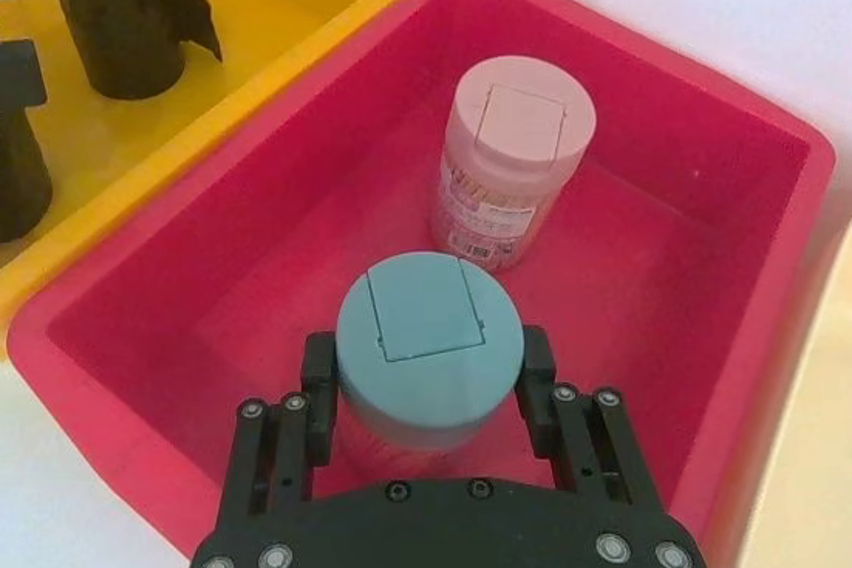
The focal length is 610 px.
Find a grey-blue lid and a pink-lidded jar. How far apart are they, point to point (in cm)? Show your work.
Grey-blue lid: pixel (427, 325), depth ≈ 15.9 cm
Pink-lidded jar: pixel (520, 126), depth ≈ 20.5 cm
Difference across the image ≈ 6.8 cm
Depth difference = 20.5 - 15.9 = 4.6 cm
Total distance = √(difference across the image² + depth difference²) = √(6.8² + 4.6²) = 8.2 cm
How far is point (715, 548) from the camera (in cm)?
14.6
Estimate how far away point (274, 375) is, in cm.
23.4
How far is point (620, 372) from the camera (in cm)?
24.7
